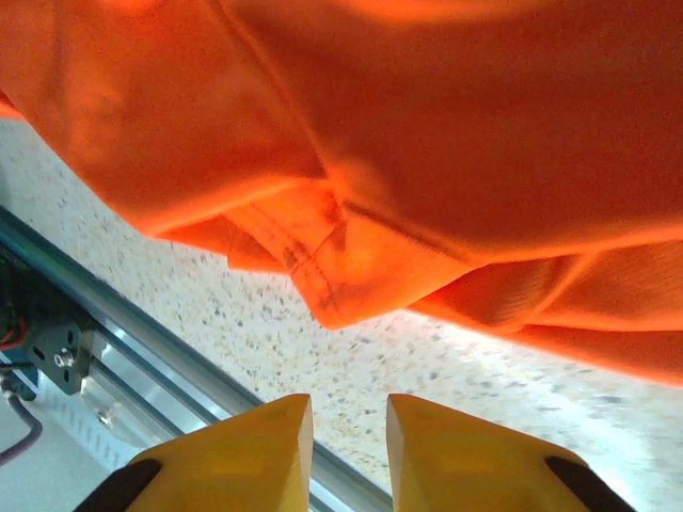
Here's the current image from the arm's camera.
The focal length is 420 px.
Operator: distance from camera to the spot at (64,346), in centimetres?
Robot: 29.9
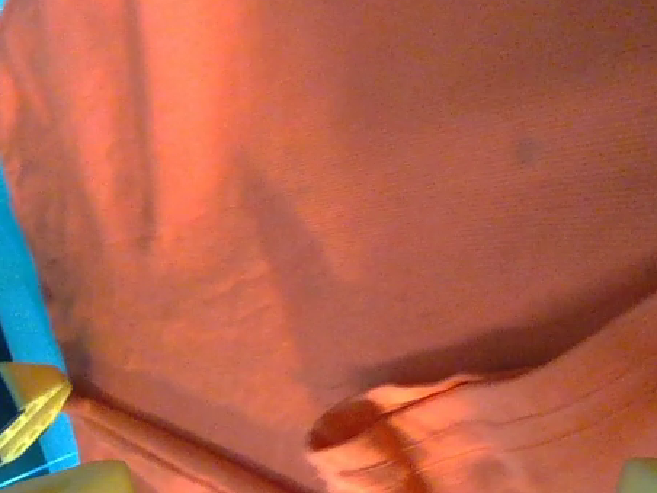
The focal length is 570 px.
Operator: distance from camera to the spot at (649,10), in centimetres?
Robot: 9.5
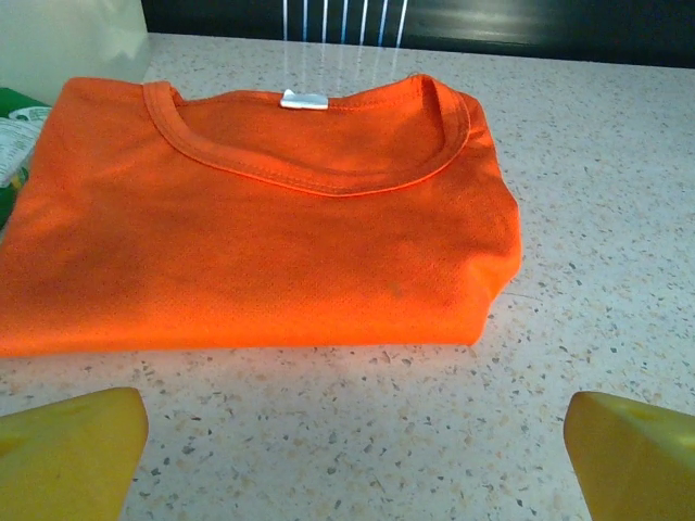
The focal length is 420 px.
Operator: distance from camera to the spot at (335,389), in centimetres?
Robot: 17.5
